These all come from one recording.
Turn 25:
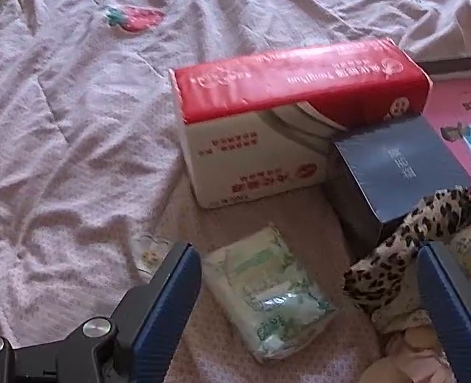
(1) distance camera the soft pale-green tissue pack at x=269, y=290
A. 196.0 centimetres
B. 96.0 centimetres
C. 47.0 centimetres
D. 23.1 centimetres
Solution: D. 23.1 centimetres
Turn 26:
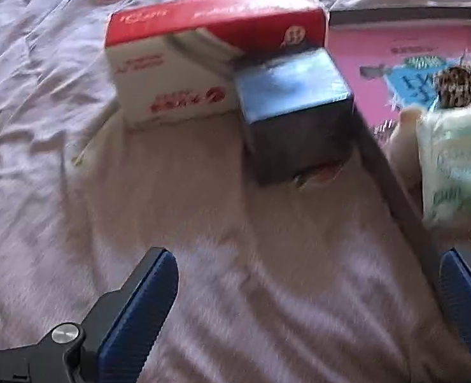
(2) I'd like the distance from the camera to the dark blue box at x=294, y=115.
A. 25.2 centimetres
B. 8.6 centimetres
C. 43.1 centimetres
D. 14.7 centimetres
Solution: A. 25.2 centimetres
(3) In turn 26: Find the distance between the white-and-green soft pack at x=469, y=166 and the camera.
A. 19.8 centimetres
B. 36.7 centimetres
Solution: A. 19.8 centimetres
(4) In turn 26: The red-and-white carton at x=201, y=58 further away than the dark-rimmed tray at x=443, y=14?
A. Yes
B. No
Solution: B. No
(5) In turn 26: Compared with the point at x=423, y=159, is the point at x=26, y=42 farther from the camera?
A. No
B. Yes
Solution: B. Yes
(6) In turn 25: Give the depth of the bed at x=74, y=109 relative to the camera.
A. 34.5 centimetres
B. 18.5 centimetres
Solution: A. 34.5 centimetres
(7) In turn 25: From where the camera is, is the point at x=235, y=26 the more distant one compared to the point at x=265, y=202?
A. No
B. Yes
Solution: B. Yes
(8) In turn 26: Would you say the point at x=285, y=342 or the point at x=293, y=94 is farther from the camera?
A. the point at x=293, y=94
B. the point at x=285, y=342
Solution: A. the point at x=293, y=94
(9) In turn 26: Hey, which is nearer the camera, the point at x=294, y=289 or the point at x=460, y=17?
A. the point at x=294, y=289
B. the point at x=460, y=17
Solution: A. the point at x=294, y=289
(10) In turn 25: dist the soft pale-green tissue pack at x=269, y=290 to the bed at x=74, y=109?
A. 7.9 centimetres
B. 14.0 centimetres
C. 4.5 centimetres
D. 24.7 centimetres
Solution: D. 24.7 centimetres
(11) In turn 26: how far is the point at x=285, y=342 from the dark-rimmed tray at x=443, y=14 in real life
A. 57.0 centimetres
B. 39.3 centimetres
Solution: B. 39.3 centimetres
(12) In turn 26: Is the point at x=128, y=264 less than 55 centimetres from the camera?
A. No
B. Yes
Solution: B. Yes
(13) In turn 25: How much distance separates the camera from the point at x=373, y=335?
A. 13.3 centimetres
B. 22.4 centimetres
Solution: B. 22.4 centimetres
